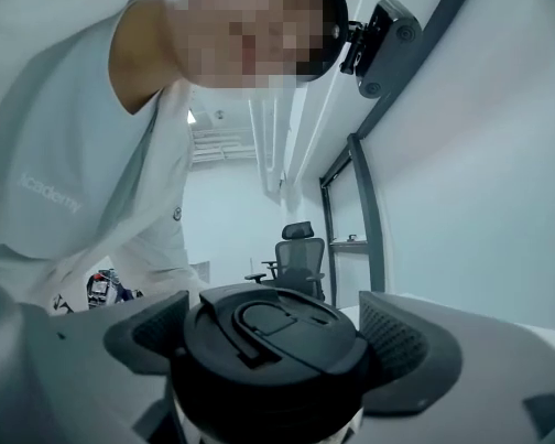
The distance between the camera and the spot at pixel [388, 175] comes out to 3.3 feet.
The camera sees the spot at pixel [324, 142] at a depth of 4.5 feet.
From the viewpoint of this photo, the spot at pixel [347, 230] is 5.5 feet away.
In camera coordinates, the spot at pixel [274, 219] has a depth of 10.7 feet.
